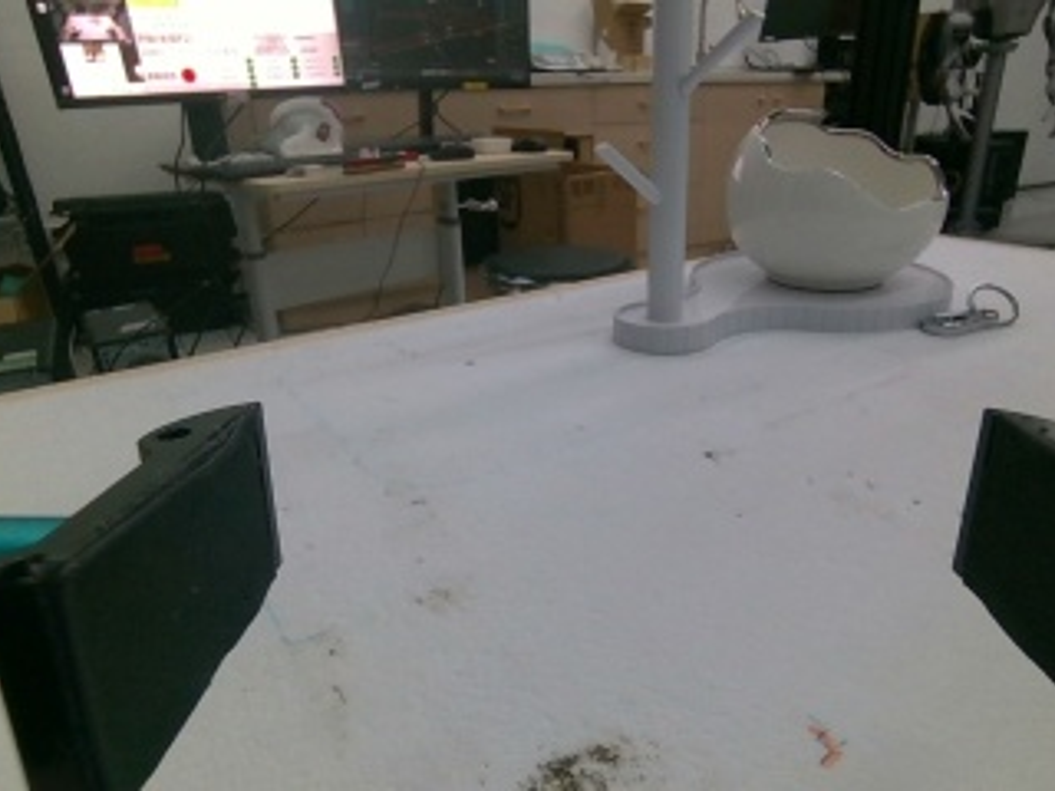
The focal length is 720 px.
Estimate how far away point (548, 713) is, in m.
0.163
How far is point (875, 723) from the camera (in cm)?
15.8
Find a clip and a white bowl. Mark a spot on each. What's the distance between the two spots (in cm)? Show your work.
Clip: at (977, 321), depth ≈ 42.4 cm
White bowl: at (839, 202), depth ≈ 40.7 cm
Offset in the image plane ≈ 11.2 cm
Depth offset = 42.4 - 40.7 = 1.7 cm
Total distance = √(offset in the image plane² + depth offset²) = √(11.2² + 1.7²) = 11.3 cm
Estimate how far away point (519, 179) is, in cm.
231.7
